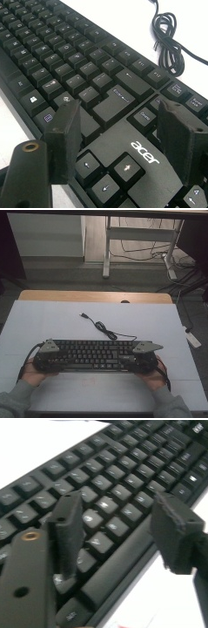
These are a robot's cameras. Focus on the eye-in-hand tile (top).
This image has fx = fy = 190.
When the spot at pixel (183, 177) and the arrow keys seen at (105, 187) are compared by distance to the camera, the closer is the spot at pixel (183, 177).
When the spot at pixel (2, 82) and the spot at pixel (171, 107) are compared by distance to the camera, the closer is the spot at pixel (171, 107).
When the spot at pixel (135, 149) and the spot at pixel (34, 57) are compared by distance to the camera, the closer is the spot at pixel (135, 149).
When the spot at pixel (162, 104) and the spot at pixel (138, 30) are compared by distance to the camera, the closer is the spot at pixel (162, 104).
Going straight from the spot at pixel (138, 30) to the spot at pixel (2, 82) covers 178 millimeters.
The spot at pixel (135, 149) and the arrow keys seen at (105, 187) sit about 34 millimeters from each other.
